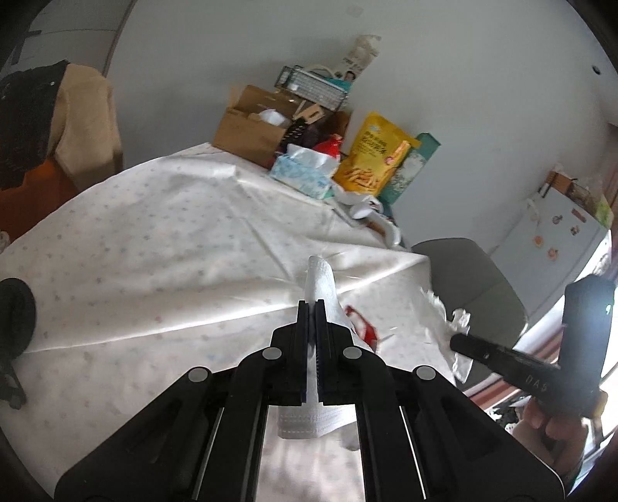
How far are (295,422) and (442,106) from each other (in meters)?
1.135

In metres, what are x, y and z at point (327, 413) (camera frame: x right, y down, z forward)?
(0.010, 0.086, 0.102)

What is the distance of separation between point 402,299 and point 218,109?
104.5 cm

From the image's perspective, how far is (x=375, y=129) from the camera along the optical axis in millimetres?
708

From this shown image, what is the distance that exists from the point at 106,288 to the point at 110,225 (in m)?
0.097

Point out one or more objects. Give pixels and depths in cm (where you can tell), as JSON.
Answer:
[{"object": "wrapper", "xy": [444, 320]}, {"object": "flat white paper napkin", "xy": [321, 285], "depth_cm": 14.3}]

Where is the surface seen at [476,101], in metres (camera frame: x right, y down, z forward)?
(0.757, -0.661, 0.716)

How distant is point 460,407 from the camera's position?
1.93 inches

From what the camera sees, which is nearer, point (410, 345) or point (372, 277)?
point (410, 345)

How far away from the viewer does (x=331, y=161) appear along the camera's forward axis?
545 millimetres

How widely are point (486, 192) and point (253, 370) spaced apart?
1281 mm

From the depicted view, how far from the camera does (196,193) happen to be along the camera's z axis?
35.7cm

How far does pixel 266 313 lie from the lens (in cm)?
26.5

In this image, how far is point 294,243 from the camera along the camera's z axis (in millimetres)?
390

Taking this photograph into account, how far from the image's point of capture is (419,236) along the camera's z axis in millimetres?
1105

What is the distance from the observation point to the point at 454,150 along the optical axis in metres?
0.864

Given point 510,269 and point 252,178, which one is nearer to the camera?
point 252,178

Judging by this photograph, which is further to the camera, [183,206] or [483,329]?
[483,329]
